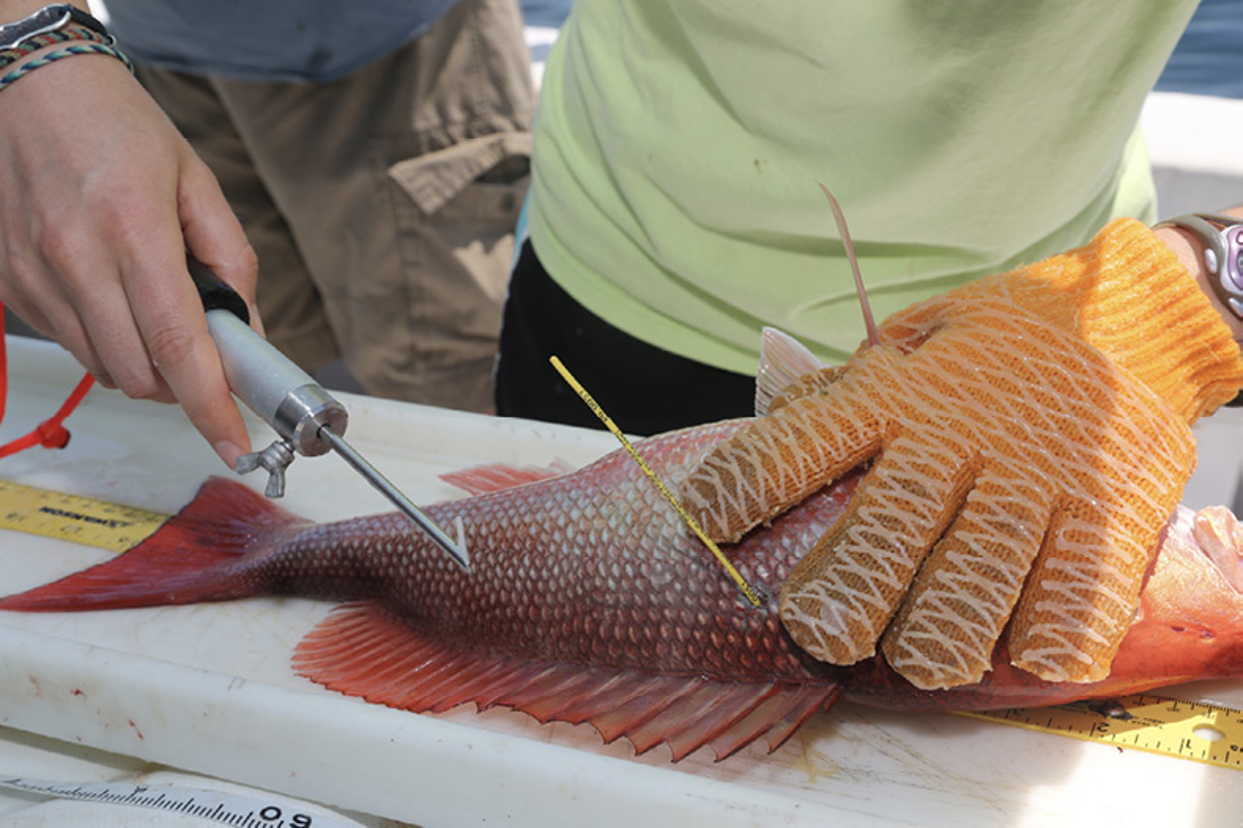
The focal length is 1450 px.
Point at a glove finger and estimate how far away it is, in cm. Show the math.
Pixel: (875, 550)
Edge pixels: (807, 650), (949, 439)
Size in pixels = √((949 - 807)² + (650 - 439)²) = 254 px
True size ≈ 8.5 cm
Depth = focal length · true size / size in pixels = 1450 · 8.5 / 254 = 48.5 cm
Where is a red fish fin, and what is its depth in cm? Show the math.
Pixel: (549, 688)
Edge pixels: (298, 650), (827, 707)
Size in pixels = √((827 - 298)² + (707 - 650)²) = 532 px
True size ≈ 20.1 cm
Depth = focal length · true size / size in pixels = 1450 · 20.1 / 532 = 54.8 cm
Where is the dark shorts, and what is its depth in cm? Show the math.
Pixel: (601, 367)
Edge pixels: (503, 329), (749, 414)
Size in pixels = √((749 - 503)² + (414 - 329)²) = 260 px
True size ≈ 12.3 cm
Depth = focal length · true size / size in pixels = 1450 · 12.3 / 260 = 68.6 cm
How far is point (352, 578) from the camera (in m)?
0.594
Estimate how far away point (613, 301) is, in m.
0.657
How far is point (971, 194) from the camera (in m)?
0.564
